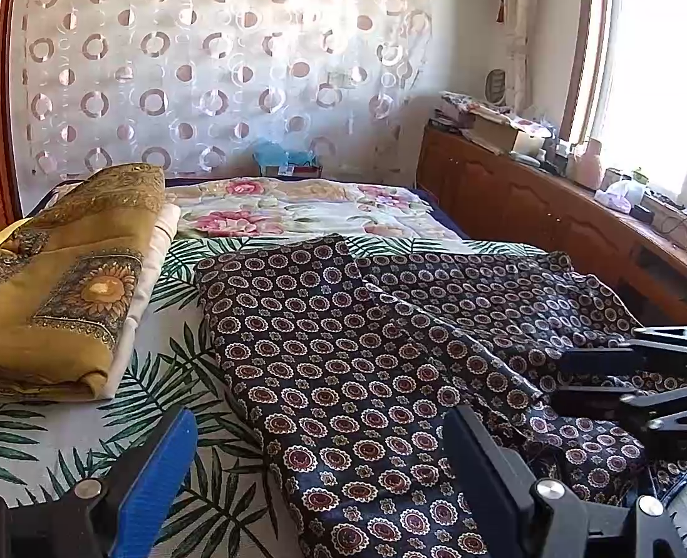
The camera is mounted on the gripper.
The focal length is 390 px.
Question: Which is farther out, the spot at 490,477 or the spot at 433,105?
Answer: spot at 433,105

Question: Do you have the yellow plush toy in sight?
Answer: no

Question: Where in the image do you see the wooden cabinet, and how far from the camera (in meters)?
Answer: 547,212, 1.474 m

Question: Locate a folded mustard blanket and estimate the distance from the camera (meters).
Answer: 59,287, 0.223 m

